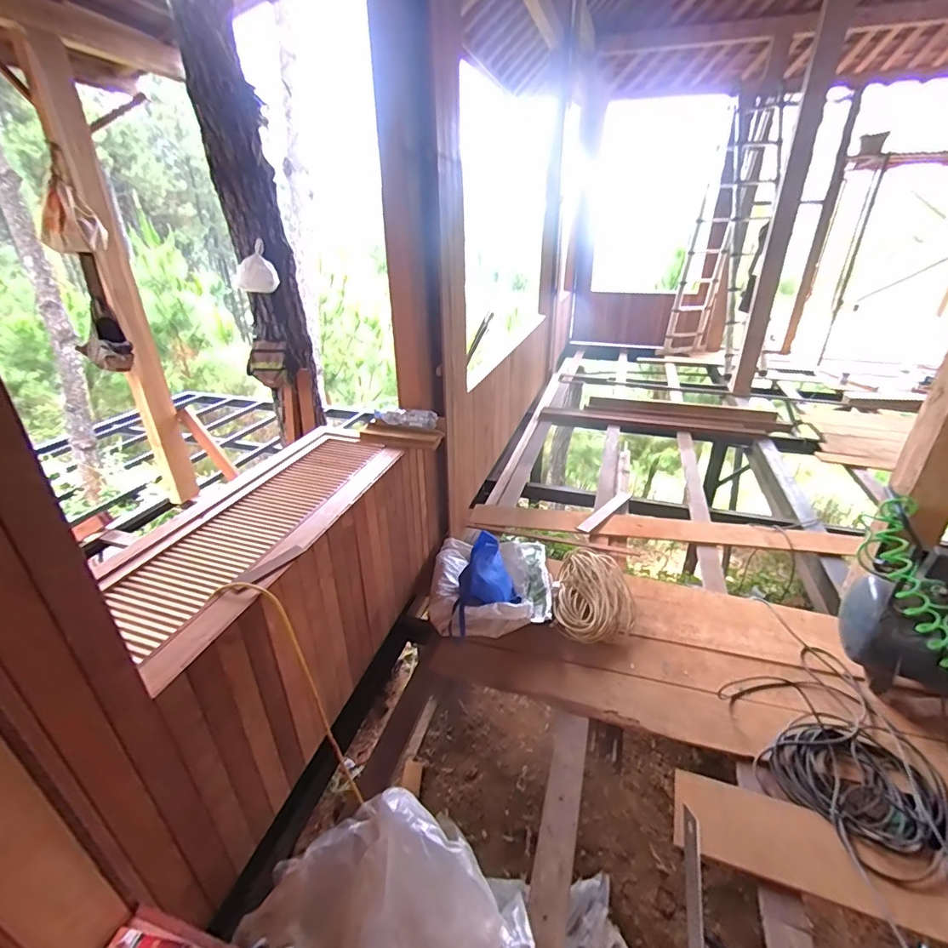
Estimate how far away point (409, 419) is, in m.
1.722
